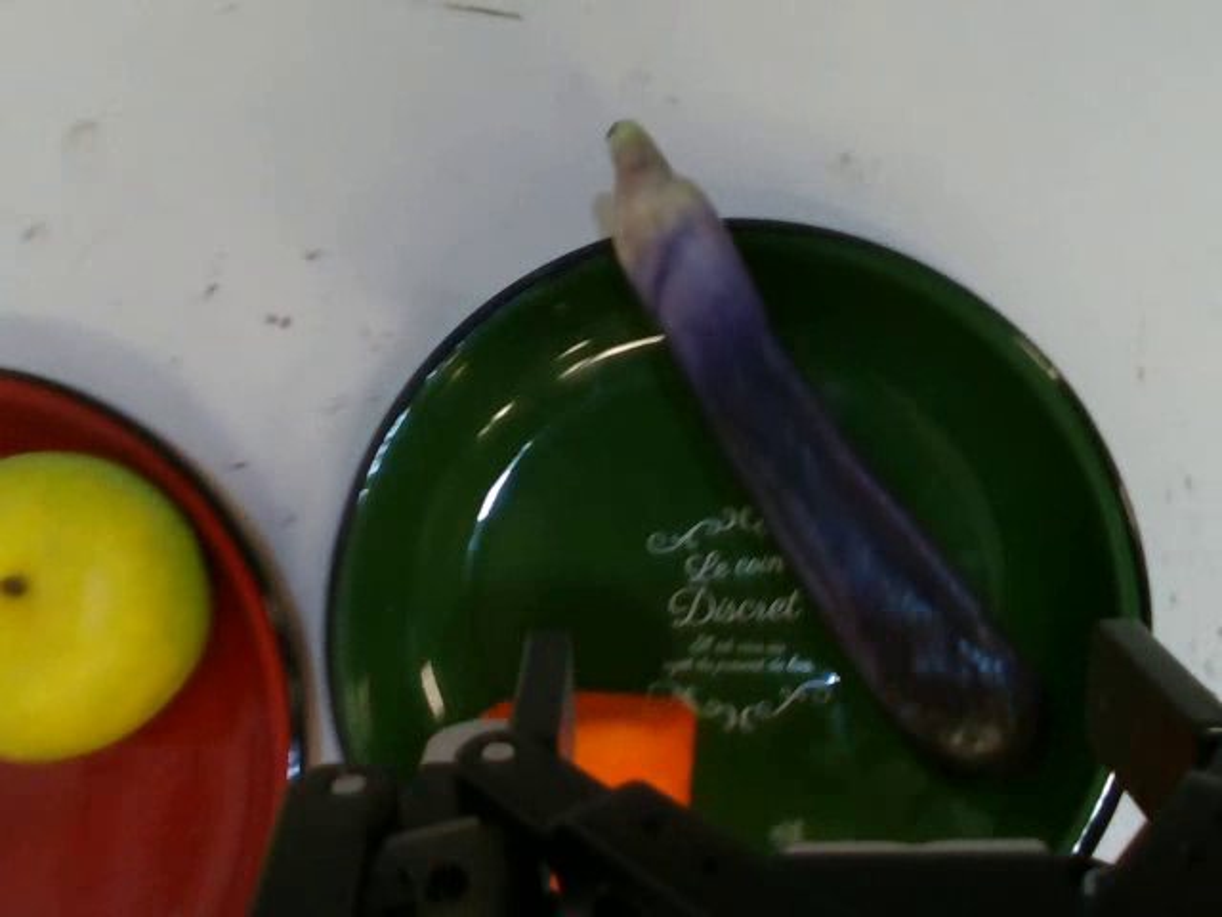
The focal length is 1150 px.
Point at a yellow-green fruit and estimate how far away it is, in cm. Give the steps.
Position in the image: (84, 602)
Opposite edges: (105, 459), (105, 746)
Size in the image = 746 - 459 = 287 px
Physical size ≈ 7.9 cm
Depth = focal length · physical size / size in the image = 1150 · 7.9 / 287 = 31.7 cm
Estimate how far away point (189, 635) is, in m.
0.327
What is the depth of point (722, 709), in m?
0.339
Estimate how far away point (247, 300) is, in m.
0.381
